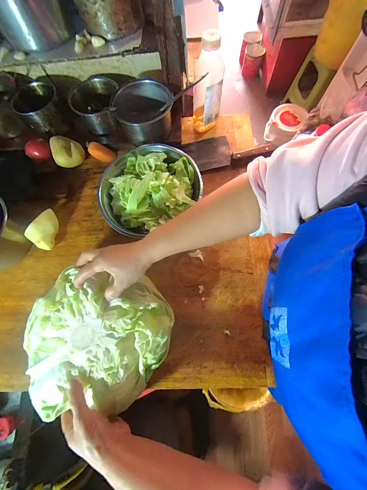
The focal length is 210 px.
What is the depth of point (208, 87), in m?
0.485
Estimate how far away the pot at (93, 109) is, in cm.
57.7
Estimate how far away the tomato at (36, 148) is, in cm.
56.3
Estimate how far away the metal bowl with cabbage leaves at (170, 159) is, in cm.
51.4
